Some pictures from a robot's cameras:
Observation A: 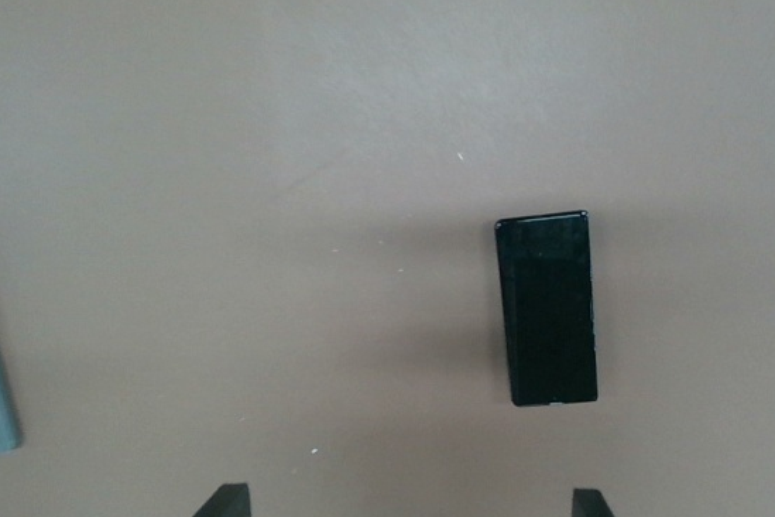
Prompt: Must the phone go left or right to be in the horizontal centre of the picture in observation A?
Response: left

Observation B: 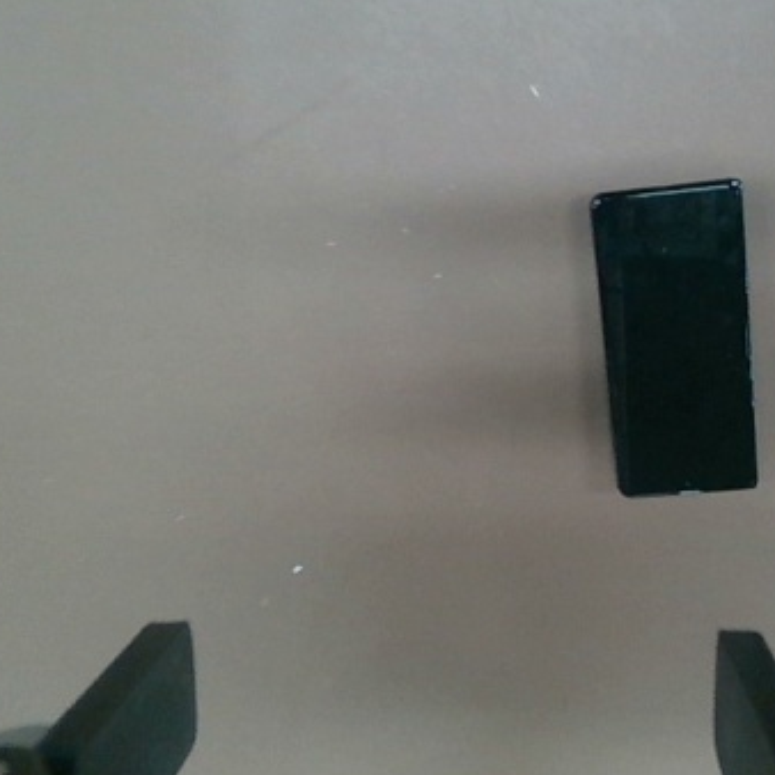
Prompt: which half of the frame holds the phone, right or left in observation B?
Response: right

